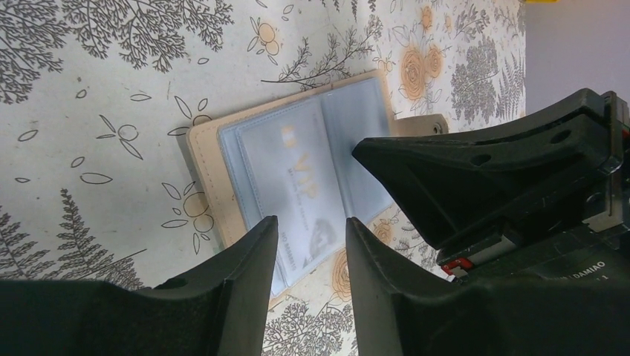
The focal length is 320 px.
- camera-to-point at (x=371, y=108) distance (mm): 229
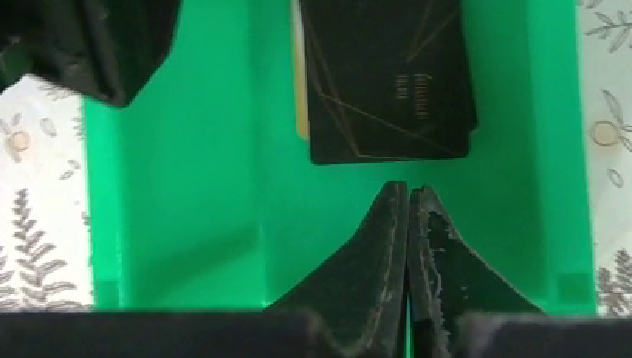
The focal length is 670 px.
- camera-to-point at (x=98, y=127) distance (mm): 176
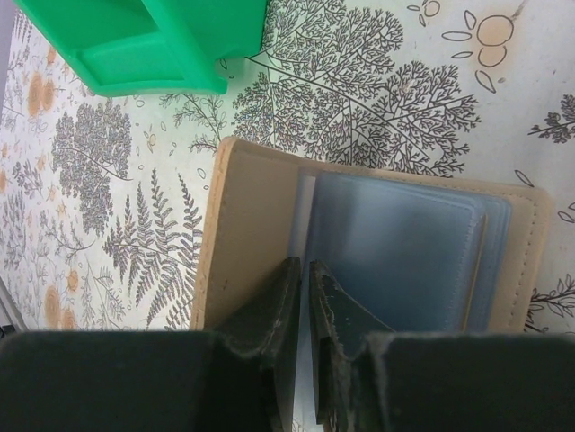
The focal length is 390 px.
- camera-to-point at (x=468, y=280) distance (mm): 107
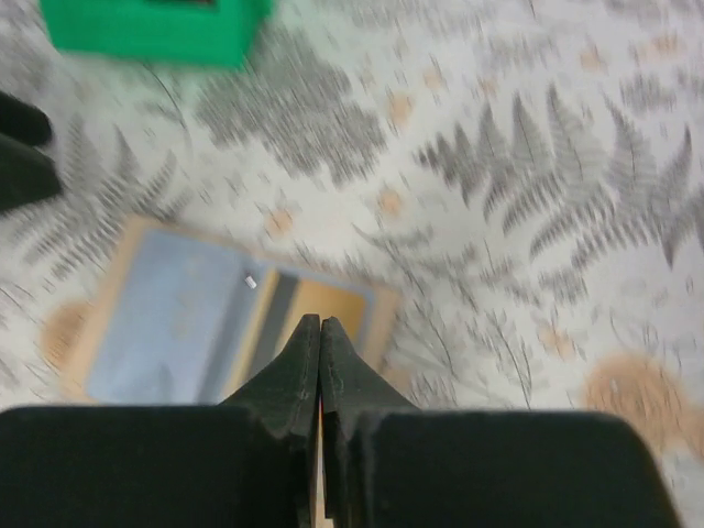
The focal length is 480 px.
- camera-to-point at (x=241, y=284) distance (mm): 251
